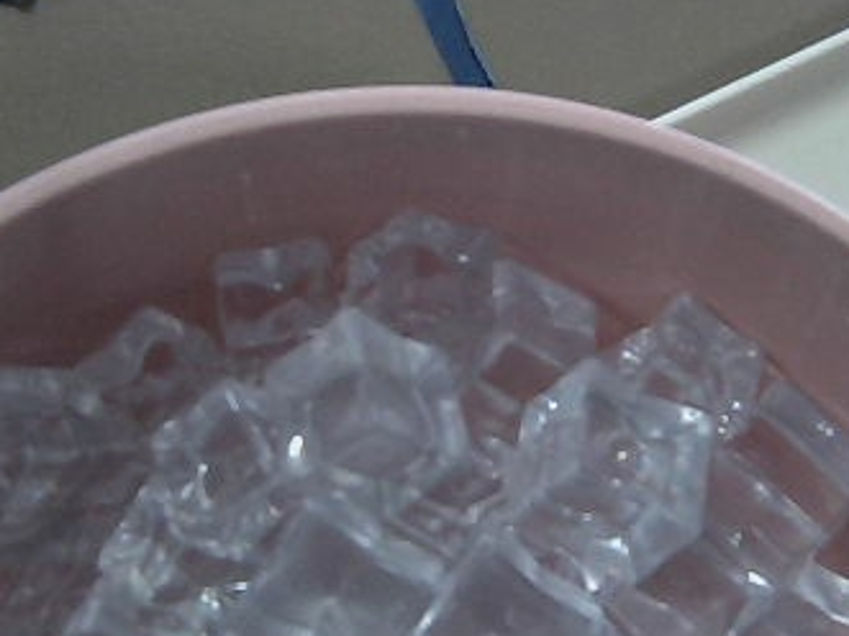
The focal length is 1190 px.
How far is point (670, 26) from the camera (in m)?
0.257
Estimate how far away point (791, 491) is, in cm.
19.3
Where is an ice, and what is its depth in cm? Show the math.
Location: (275, 293)
Opposite edges: (219, 309), (333, 288)
Size in pixels = √((333 − 219)² + (309 − 288)²) = 116 px
Real size ≈ 1.8 cm
Depth = focal length × real size ÷ size in pixels = 1190 × 1.8 ÷ 116 = 18.5 cm
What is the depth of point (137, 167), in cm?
14.3
